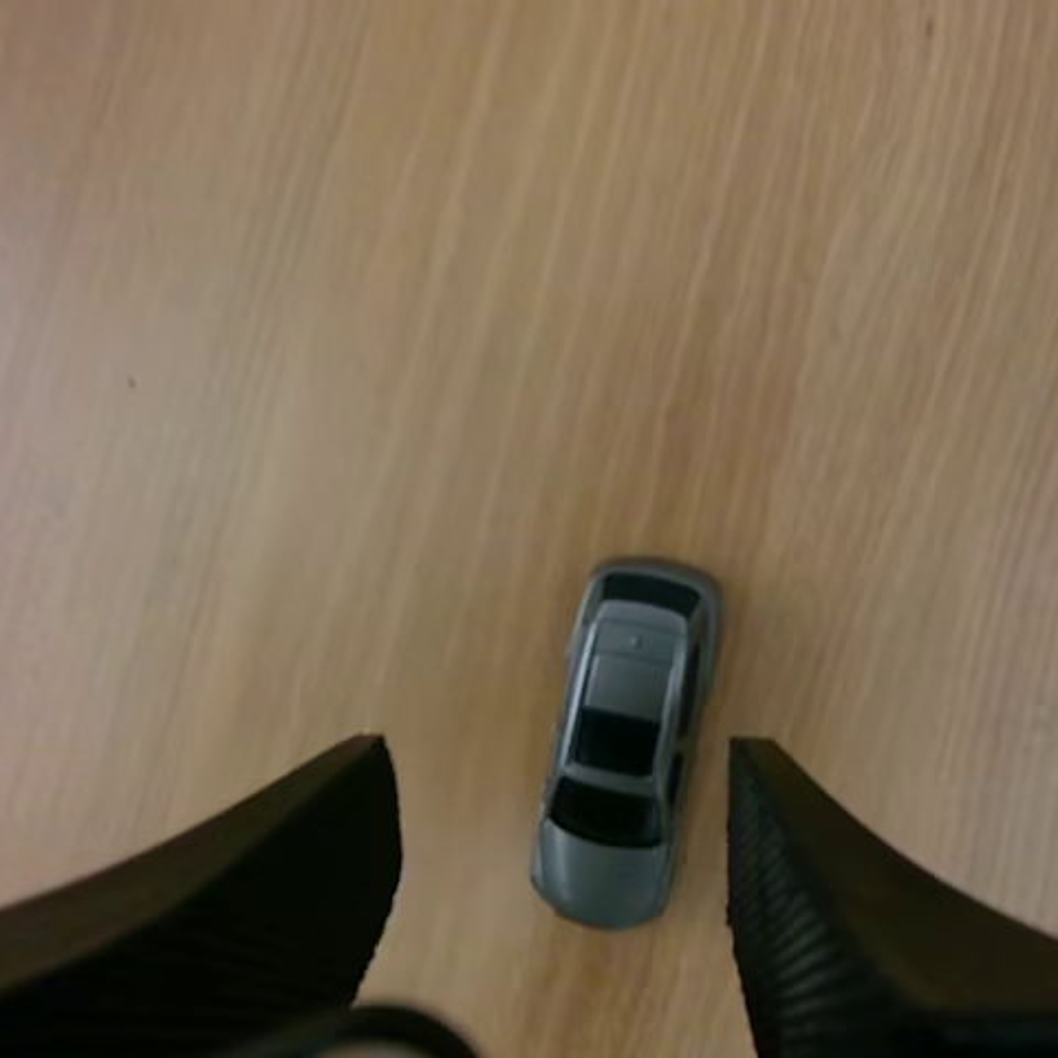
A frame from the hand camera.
wondering how long the car at (644, 640) is -> It's about 66 mm long.
What would you say the width of the car at (644, 640) is? -> It measures about 24 mm.
